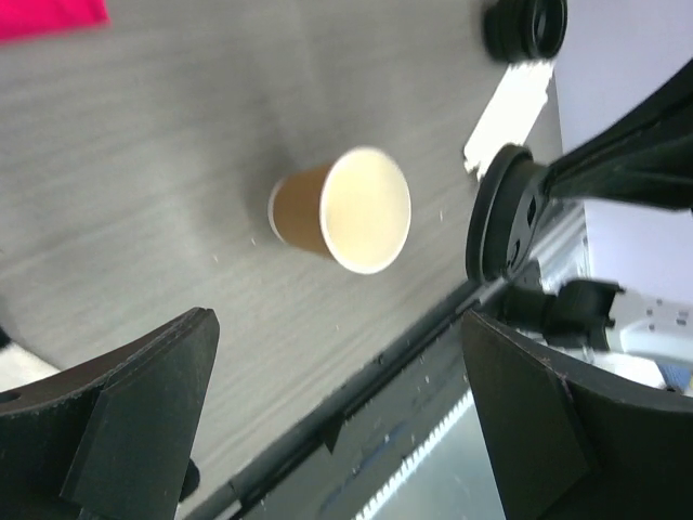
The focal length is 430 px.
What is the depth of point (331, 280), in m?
0.407
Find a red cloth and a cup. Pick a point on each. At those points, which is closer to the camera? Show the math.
Red cloth: at (37, 18), depth ≈ 23.2 cm
Cup: at (342, 210), depth ≈ 28.8 cm
Compare the depths: 23.2 < 28.8
Closer to the camera: red cloth
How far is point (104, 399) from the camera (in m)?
0.079
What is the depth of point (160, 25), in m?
0.288
